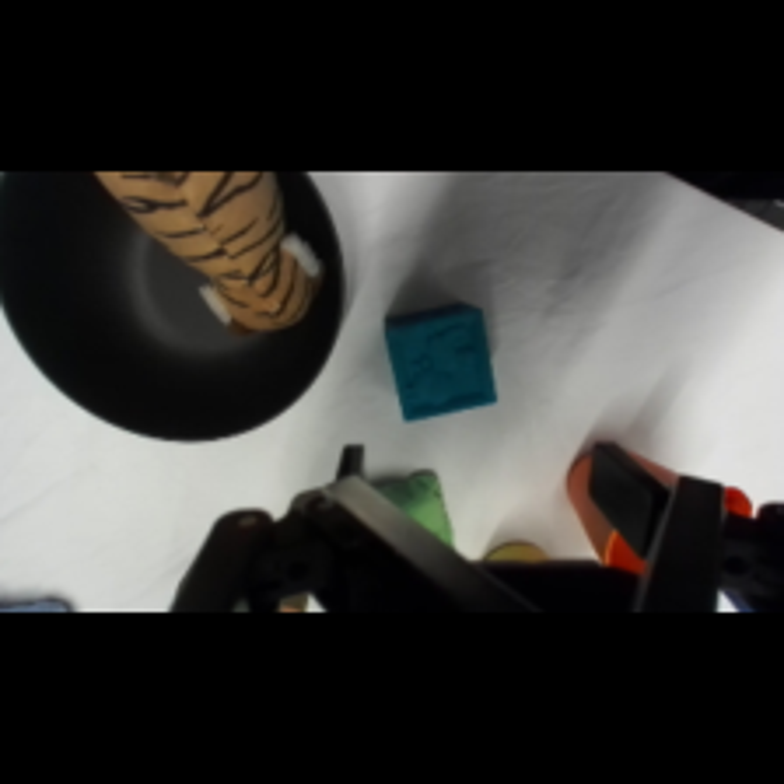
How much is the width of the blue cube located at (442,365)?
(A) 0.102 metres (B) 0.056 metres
B
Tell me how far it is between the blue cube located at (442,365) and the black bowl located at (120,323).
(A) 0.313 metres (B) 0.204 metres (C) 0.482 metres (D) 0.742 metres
B
